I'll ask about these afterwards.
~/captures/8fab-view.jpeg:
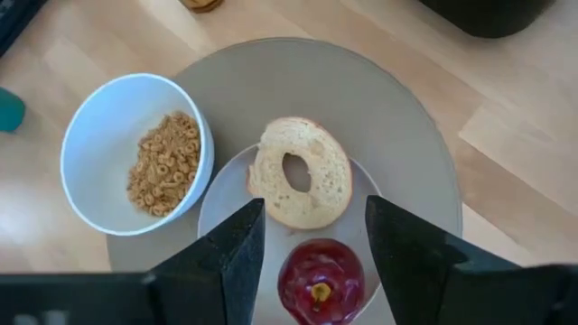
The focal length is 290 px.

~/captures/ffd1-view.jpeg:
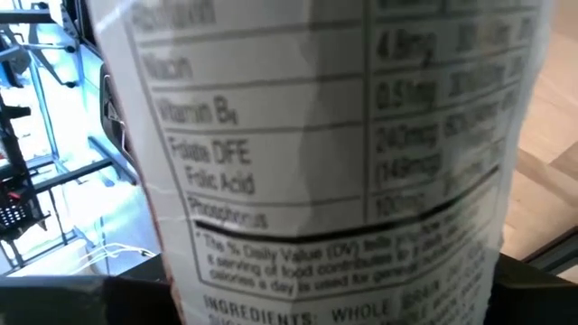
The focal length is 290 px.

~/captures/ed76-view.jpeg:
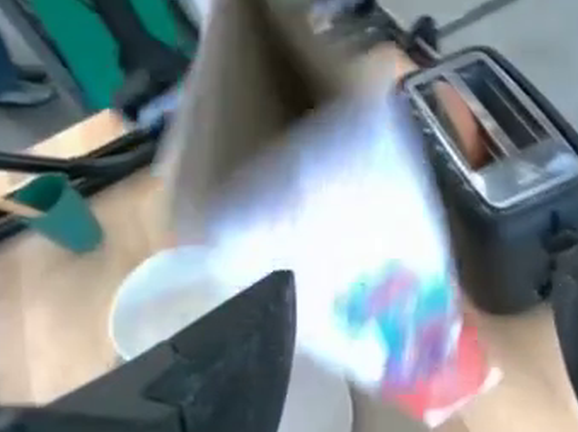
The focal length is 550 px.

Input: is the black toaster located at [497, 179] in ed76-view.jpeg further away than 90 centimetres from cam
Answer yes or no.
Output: No.
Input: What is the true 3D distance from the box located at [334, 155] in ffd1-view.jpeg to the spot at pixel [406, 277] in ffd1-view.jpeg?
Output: Around 2.7 centimetres.
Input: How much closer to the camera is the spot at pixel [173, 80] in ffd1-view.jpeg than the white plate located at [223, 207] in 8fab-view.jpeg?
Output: 25.4 centimetres.
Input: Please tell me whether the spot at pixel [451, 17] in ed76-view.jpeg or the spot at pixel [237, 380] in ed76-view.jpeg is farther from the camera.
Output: The spot at pixel [451, 17] in ed76-view.jpeg.
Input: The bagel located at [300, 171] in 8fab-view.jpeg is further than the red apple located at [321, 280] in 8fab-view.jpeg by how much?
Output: Around 7.7 centimetres.
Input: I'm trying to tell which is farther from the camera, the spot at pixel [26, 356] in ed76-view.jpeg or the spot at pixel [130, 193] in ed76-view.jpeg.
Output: The spot at pixel [130, 193] in ed76-view.jpeg.
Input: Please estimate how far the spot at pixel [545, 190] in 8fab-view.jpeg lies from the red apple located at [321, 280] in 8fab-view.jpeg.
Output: Around 21.3 centimetres.
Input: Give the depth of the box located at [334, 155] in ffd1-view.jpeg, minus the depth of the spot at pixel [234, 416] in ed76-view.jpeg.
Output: -2.5 centimetres.
